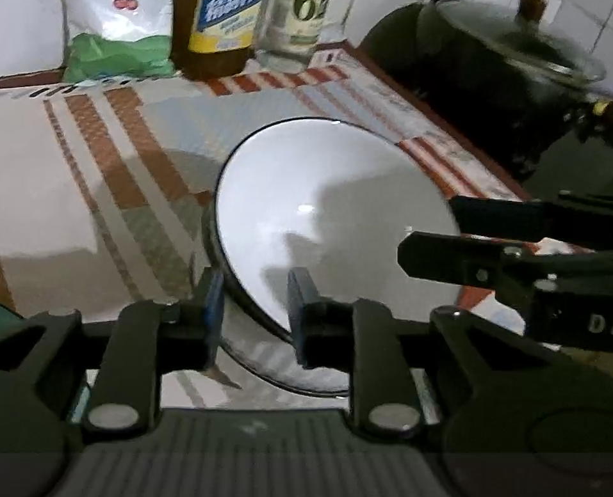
Prompt: How far from the camera would you say the spot at pixel x=444, y=2 is?
[a] 13.2 inches
[b] 8.1 inches
[c] 21.6 inches
Response: c

Prompt: Is it the case that the black lidded pot seen at x=501, y=60 lies farther from the camera than the white bowl seen at x=328, y=208?
[a] No
[b] Yes
Response: b

Prompt: what depth is the spot at pixel x=523, y=110 at
[a] 30.2 inches
[b] 19.6 inches
Response: b

Prompt: For my depth test, please say which of the spot at pixel x=480, y=80 and the spot at pixel x=97, y=284 is the farther object.
[a] the spot at pixel x=97, y=284
[b] the spot at pixel x=480, y=80
Response: b

Prompt: Compute the depth of the spot at pixel x=202, y=12 in camera coordinates.
[a] 14.6 inches
[b] 28.3 inches
Response: a

Prompt: What is the depth value of the spot at pixel x=411, y=116?
[a] 19.8 inches
[b] 4.1 inches
[c] 9.0 inches
Response: a

Prompt: How far are the spot at pixel x=411, y=116 and the black lidded pot seen at x=501, y=60 from each other?
[a] 14.4 inches
[b] 8.3 inches
[c] 4.8 inches
Response: c

